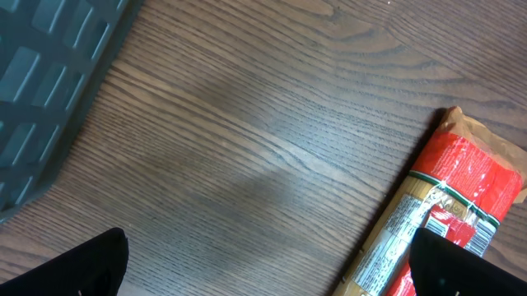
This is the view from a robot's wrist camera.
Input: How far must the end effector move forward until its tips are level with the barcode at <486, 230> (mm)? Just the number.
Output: 87
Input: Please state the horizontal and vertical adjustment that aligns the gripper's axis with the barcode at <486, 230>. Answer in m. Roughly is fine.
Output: right by 0.17 / down by 0.08
